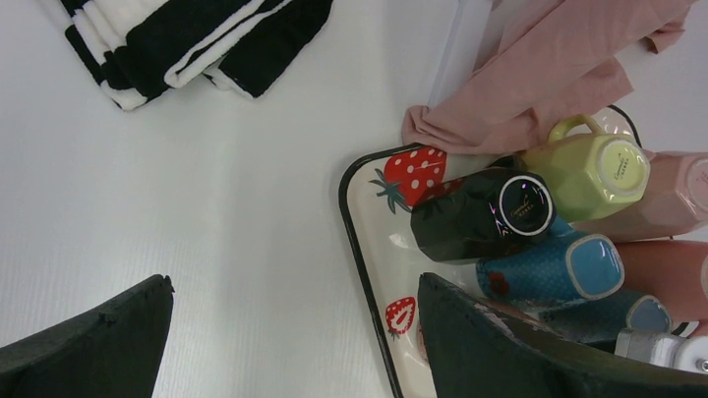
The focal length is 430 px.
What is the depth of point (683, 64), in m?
0.51
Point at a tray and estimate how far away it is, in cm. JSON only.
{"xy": [391, 262], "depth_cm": 41.6}
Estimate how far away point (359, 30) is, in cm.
44.0
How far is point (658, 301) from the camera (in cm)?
35.9
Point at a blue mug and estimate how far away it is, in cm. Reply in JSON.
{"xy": [562, 274], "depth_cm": 33.6}
